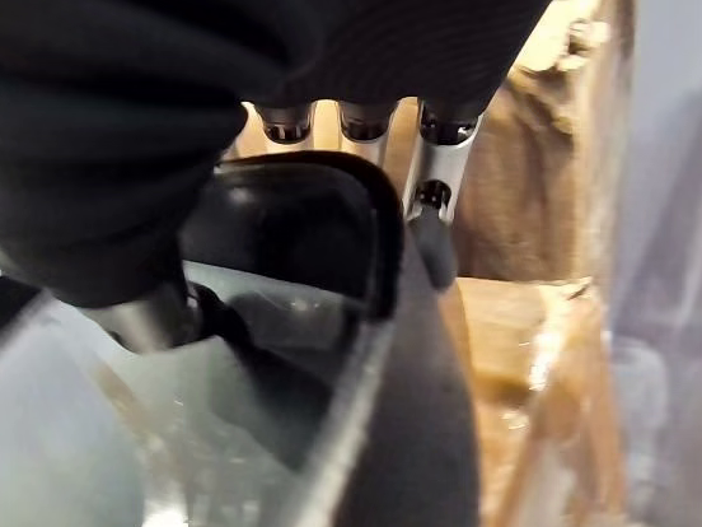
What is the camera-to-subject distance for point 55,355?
0.483 ft

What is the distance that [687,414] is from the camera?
41.3cm

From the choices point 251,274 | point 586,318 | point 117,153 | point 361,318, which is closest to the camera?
point 117,153

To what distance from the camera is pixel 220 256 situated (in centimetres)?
12.7

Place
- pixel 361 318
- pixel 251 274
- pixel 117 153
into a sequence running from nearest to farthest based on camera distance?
1. pixel 117 153
2. pixel 361 318
3. pixel 251 274

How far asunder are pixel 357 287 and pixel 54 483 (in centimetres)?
11.1

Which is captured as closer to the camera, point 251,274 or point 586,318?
point 251,274

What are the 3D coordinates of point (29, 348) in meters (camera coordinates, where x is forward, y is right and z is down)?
(0.159, -0.132, 0.035)

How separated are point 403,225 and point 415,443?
0.160 feet

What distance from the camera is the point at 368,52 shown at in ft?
0.236

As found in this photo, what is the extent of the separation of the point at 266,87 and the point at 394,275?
0.150 ft

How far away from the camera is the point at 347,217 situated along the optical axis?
0.339 ft

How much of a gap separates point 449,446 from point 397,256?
4.7 centimetres

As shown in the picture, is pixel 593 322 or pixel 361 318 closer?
pixel 361 318

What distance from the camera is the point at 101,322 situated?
0.078m

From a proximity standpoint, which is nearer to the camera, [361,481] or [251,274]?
[361,481]

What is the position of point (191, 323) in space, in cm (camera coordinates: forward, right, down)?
(9.2, -3.7, 1.4)

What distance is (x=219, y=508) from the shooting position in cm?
8.3

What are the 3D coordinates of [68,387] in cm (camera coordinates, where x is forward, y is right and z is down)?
(13.4, -9.8, 4.3)

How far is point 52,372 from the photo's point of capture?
0.143 meters

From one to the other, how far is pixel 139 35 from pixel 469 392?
0.341ft

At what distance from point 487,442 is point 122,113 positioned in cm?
14.5

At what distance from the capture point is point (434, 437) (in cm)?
8.9
